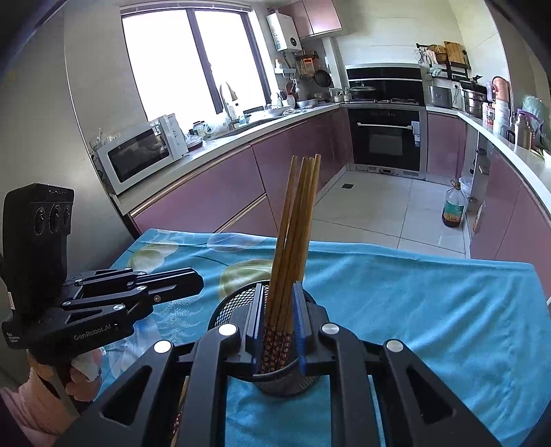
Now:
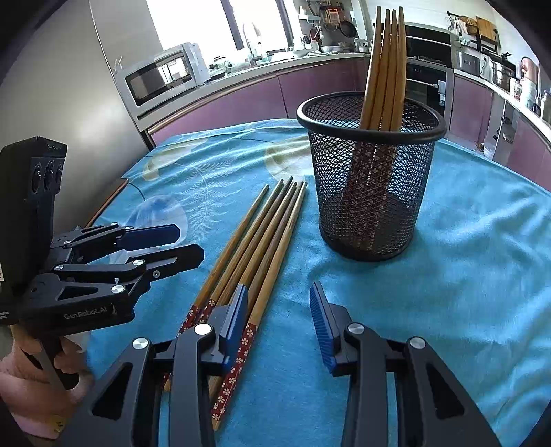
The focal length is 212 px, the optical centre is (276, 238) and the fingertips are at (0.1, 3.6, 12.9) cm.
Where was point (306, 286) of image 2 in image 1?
[236, 410]
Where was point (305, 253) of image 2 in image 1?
[238, 387]
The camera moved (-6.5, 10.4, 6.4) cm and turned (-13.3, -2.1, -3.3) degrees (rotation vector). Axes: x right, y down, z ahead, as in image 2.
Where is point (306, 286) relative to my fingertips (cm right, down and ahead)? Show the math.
Same point in image 1: (236, 410)
Lens distortion: too large to triangulate
Depth ≈ 14.1 cm
Right of the camera ≈ 2.1 cm
Down from the camera ≈ 3.3 cm
Offset = (right, down, depth) - fingertips = (2.1, 3.3, 14.1) - (0.1, 3.6, 12.9) = (2.0, -0.3, 1.2) cm
Is that point where the fingertips would close? maybe
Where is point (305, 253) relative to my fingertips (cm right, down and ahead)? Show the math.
Same point in image 1: (238, 387)
Lens distortion: too large to triangulate
Depth ≈ 16.0 cm
Right of the camera = (x - centre x) · depth / focal length = (305 - 276) · 16.0 / 212 = 2.2 cm
Down from the camera = (y - centre y) · depth / focal length = (253 - 238) · 16.0 / 212 = 1.1 cm
Offset = (right, down, depth) - fingertips = (2.2, 1.1, 16.0) - (0.1, 3.6, 12.9) = (2.1, -2.5, 3.1) cm
Is that point where the fingertips would close? no
